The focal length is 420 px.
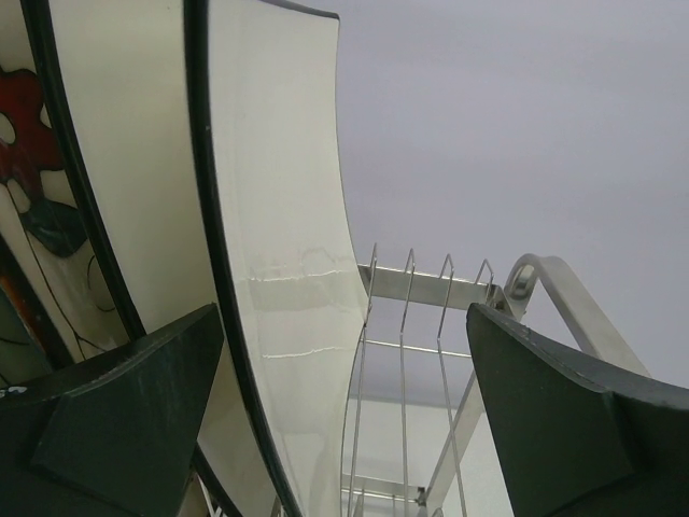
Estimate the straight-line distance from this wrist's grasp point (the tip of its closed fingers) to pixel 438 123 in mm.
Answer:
423

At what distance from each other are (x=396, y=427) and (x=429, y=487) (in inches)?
7.33

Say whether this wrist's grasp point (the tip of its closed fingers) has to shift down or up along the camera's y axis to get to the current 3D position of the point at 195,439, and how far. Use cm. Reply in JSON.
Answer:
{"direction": "down", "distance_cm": 3.5}

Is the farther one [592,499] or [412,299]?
[412,299]

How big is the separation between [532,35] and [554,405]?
49.8 centimetres

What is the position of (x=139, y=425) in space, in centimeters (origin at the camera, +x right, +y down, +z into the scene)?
(-4.6, 3.6, 9.3)

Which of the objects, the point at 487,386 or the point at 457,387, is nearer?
the point at 487,386

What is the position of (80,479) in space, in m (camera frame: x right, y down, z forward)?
(-0.046, 0.037, 0.072)

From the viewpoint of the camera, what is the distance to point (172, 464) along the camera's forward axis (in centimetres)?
10.9

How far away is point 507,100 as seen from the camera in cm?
49.5

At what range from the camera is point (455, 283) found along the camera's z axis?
0.359 meters

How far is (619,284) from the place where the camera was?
59.4 centimetres

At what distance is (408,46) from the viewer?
0.474 m

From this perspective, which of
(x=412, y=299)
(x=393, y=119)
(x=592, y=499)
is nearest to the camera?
(x=592, y=499)

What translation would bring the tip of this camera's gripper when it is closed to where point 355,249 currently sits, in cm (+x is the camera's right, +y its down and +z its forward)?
(1.4, -3.9, 43.8)

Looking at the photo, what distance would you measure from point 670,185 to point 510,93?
0.793 feet

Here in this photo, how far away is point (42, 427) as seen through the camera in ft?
0.209

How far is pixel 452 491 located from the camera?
0.581 meters

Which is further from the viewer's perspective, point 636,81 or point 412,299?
point 636,81

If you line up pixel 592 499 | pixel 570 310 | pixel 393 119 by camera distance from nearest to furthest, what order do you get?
pixel 592 499 < pixel 570 310 < pixel 393 119

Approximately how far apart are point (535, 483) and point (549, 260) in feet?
0.779

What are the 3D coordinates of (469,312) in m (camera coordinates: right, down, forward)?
(0.044, 0.017, 0.151)

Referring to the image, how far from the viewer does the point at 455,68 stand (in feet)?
1.583

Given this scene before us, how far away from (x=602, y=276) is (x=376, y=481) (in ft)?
1.364

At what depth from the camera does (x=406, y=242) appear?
580 millimetres

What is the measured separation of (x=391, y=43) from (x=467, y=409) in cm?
39.8

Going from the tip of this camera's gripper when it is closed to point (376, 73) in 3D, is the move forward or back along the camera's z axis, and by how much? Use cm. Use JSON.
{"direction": "forward", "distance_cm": 33.9}
